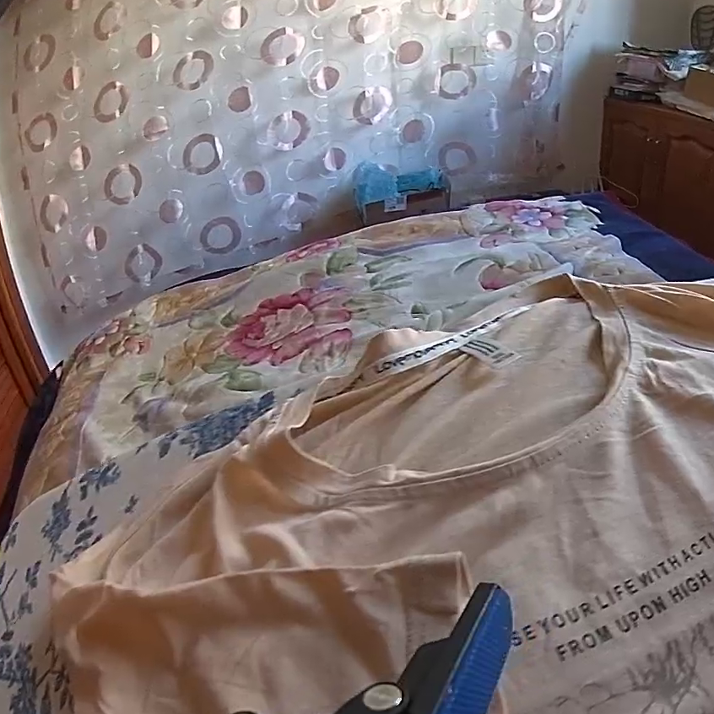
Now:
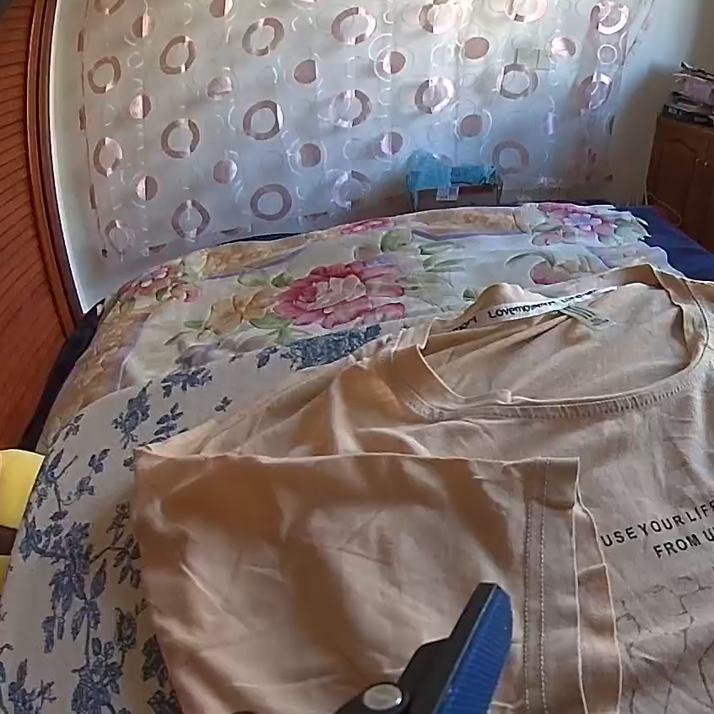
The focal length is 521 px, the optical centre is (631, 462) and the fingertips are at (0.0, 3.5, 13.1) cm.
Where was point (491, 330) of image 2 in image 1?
[380, 387]
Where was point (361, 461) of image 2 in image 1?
[233, 582]
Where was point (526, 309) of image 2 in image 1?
[418, 355]
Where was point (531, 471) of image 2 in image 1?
[406, 575]
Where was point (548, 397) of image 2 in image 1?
[435, 468]
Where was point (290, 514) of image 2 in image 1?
[179, 642]
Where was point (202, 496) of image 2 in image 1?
[105, 625]
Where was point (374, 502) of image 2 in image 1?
[254, 623]
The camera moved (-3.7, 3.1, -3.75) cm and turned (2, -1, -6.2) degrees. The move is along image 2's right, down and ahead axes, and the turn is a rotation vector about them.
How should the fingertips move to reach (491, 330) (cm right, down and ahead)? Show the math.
Match in image 1: (380, 387)
Lens distortion: too large to triangulate
Depth ≈ 26.7 cm
Right of the camera ≈ -7.5 cm
Down from the camera ≈ -7.1 cm
From the fingertips = (right, down, depth) - fingertips = (-7.5, -7.1, 26.7) - (0.0, 3.5, 13.1) = (-7.5, -10.6, 13.6) cm
Between the fingers? no
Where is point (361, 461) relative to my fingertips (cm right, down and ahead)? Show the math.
Match in image 1: (233, 582)
Lens distortion: too large to triangulate
Depth ≈ 17.4 cm
Right of the camera ≈ -10.0 cm
Down from the camera ≈ 0.0 cm
From the fingertips = (right, down, depth) - fingertips = (-10.0, 0.0, 17.4) - (0.0, 3.5, 13.1) = (-10.0, -3.5, 4.3) cm
Between the fingers? no
